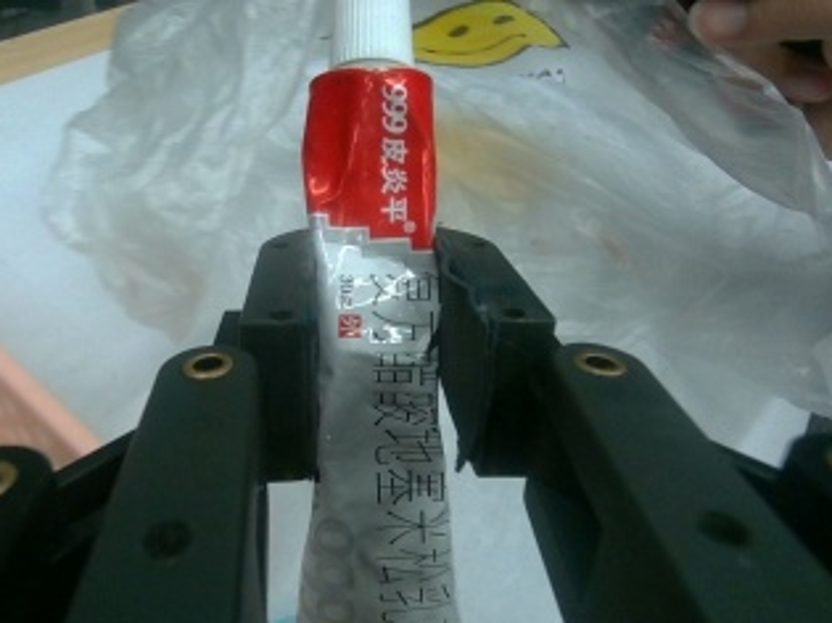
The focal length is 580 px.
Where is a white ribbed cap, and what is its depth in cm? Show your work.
Position in the image: (373, 38)
Opposite edges: (336, 32), (410, 32)
Size in the image = 410 - 336 = 74 px
True size ≈ 1.2 cm
Depth = focal length * true size / size in the image = 580 * 1.2 / 74 = 9.4 cm
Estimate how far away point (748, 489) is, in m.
0.057
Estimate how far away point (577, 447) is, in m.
0.067
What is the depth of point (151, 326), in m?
0.265
